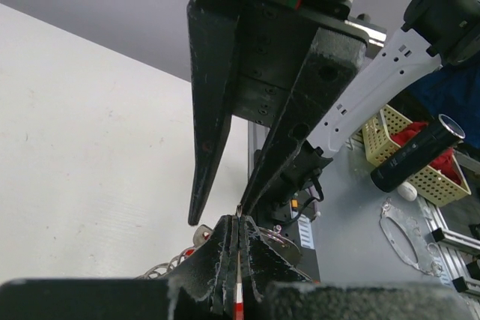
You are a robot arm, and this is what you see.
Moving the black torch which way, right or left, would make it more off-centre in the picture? right
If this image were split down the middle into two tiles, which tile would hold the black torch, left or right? right
